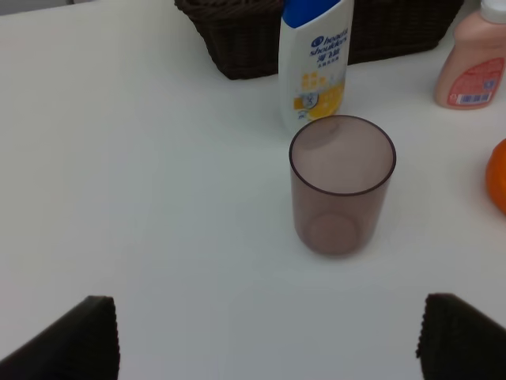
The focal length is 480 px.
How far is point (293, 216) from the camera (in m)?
0.388
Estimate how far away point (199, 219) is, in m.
0.417
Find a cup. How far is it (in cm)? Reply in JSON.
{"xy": [341, 184], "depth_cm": 36.8}
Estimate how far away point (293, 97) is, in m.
0.400
